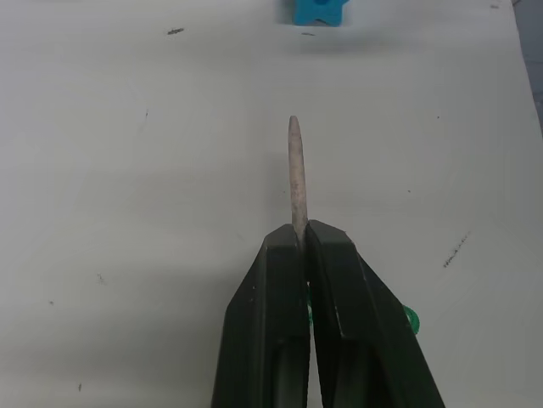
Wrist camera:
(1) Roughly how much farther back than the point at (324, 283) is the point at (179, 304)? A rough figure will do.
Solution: ~44mm
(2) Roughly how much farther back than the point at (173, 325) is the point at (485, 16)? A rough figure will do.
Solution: ~56mm
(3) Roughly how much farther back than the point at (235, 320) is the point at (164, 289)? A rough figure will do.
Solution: ~49mm
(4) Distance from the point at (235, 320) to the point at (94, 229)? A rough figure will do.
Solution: ~81mm
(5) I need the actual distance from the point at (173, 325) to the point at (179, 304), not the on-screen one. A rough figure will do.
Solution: ~7mm
